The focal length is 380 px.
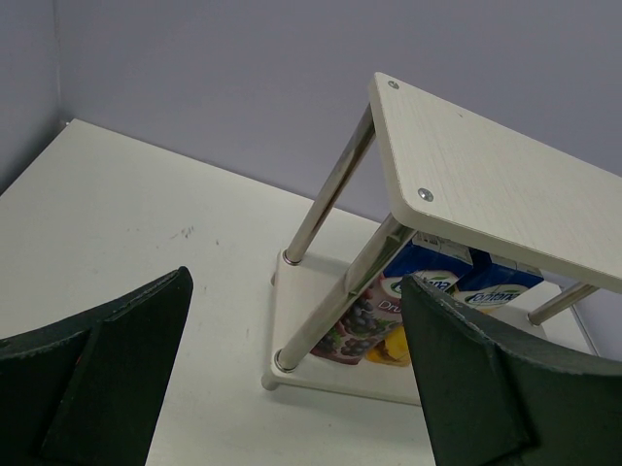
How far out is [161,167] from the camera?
0.664m

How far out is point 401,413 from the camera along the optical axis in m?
0.540

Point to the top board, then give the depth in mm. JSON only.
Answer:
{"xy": [487, 184], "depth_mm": 308}

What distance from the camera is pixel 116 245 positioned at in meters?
0.537

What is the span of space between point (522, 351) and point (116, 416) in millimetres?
95

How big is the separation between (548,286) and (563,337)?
0.451 ft

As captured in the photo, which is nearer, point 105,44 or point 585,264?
point 585,264

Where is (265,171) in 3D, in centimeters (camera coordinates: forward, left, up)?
(72.9, 8.4, 12.3)

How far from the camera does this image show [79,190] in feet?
1.870

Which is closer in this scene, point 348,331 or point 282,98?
point 348,331

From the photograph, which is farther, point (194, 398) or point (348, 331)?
point (194, 398)

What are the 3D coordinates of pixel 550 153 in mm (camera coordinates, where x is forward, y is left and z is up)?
(422, -270, 92)

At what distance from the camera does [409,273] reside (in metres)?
0.337

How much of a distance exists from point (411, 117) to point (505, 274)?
0.167 m

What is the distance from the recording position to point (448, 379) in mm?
98

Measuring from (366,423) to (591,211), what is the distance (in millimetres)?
369

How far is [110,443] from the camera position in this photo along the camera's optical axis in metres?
0.092

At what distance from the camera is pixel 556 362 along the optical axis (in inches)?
2.55
